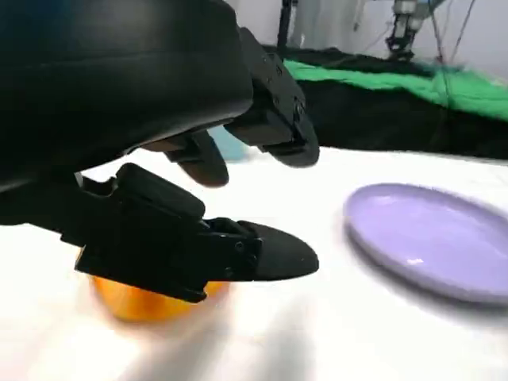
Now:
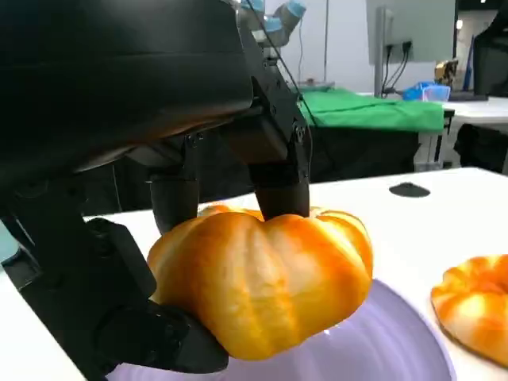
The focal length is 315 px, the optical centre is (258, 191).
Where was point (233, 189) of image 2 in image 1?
[358, 147]
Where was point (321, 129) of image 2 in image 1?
[453, 113]
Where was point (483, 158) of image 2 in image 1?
out of view
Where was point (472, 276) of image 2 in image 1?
out of view
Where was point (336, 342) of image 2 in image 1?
[476, 251]
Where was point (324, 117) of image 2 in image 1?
[460, 101]
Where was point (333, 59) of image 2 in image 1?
[468, 39]
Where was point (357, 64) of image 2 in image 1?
[495, 48]
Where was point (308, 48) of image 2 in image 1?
[443, 22]
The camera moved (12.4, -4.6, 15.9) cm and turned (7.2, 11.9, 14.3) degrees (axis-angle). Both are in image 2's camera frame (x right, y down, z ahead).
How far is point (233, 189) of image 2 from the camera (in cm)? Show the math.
Match in image 1: (358, 147)
Lens distortion: small
Without the rotation = (358, 147) rotated by (-7.2, -11.9, -14.3) degrees = (281, 173)
Parallax in x = 281 - 233 = 48 px
Pixels from centre = 281 - 258 = 23 px
Depth = (focal length · move right - pixels from centre · move ahead) / parallax = (315 · 12.4 - 23 · 15.9) / 48 = (3906 - 365.7) / 48 = 3540.3 / 48 = 73.8 cm
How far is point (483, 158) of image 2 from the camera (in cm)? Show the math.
Match in image 1: out of view, so can't triangulate
Estimated depth ≈ 128.8 cm
